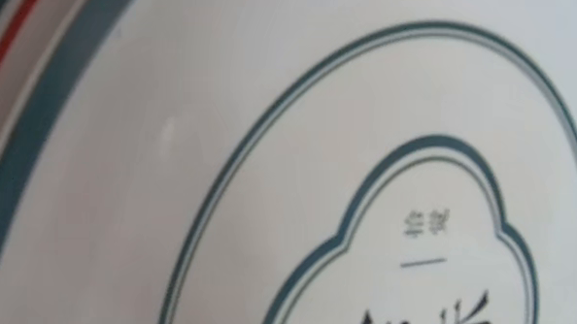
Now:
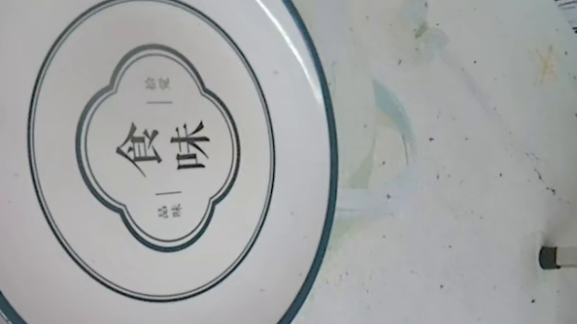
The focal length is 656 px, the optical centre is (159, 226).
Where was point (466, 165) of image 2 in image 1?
out of view
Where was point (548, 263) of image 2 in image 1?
out of view
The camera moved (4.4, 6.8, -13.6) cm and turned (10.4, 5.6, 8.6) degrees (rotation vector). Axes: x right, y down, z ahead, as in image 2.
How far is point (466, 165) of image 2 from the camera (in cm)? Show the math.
In image 1: out of view, so can't triangulate
Depth ~ 44.1 cm
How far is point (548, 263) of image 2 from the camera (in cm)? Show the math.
In image 1: out of view, so can't triangulate
Depth ~ 48.3 cm
